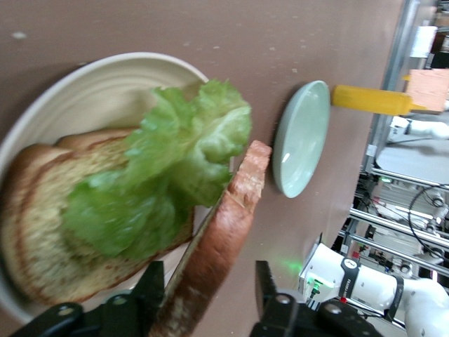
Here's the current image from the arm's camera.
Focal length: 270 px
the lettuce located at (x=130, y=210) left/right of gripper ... Left.
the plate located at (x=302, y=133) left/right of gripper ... Right.
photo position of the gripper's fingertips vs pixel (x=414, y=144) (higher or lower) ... Lower.
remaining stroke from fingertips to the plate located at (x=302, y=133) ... 0.35 meters.
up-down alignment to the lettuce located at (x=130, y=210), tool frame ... Up 0.04 meters.
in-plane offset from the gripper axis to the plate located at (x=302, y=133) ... Right 0.15 meters, up 0.10 meters.
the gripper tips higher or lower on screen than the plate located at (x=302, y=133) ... Lower.
